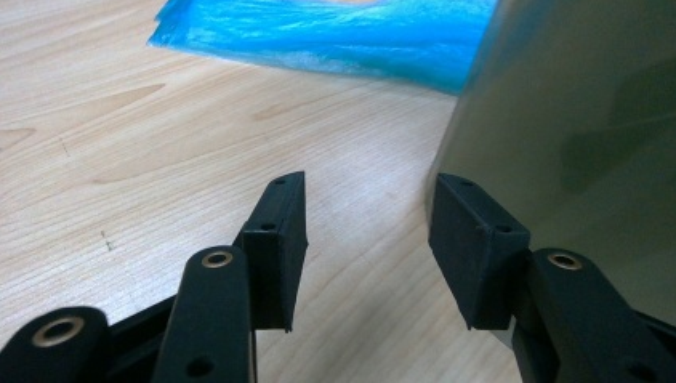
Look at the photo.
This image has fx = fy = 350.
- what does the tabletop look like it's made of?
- light wood or wood-look laminate
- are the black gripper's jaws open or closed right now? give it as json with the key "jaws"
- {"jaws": "open"}
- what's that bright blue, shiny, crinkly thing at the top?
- a blue plastic bag or sheet
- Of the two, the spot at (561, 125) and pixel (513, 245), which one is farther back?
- The spot at (561, 125).
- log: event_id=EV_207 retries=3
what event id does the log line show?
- the event id in the log line is EV_207.
